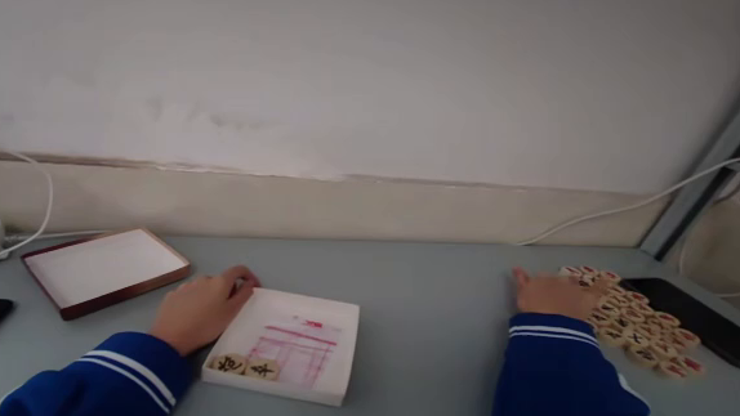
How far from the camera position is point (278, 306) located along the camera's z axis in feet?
1.461

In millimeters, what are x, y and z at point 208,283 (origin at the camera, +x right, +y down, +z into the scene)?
(-155, 91, 394)

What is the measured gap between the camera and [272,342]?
0.401m

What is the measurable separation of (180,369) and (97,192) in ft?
0.992

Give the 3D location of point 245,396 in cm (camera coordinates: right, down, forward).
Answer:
(-10.0, 19.3, 34.7)

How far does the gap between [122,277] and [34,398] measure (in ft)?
0.565

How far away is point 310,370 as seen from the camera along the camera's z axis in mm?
382

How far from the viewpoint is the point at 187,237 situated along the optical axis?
1.851 feet

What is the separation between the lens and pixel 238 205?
0.534 m

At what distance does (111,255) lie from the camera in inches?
17.40

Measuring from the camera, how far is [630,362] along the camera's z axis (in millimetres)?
462

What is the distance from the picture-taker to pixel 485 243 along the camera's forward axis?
2.229 ft

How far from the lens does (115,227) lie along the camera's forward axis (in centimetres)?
50.8

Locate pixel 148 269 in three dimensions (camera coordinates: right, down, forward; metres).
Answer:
(-0.232, 0.082, 0.426)
